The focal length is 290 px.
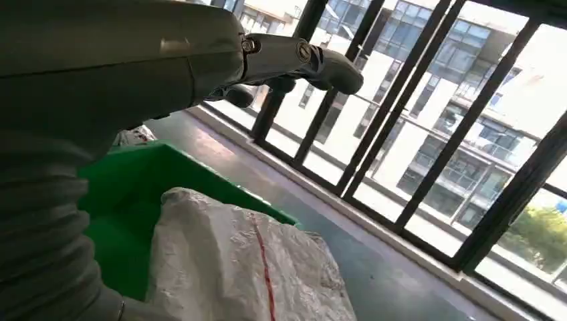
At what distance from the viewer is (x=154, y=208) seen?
1.545ft

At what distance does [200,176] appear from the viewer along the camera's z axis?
17.87 inches

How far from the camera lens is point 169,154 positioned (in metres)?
0.466

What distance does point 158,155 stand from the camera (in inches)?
18.24

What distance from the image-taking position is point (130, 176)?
0.431 meters

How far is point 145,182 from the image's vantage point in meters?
0.460
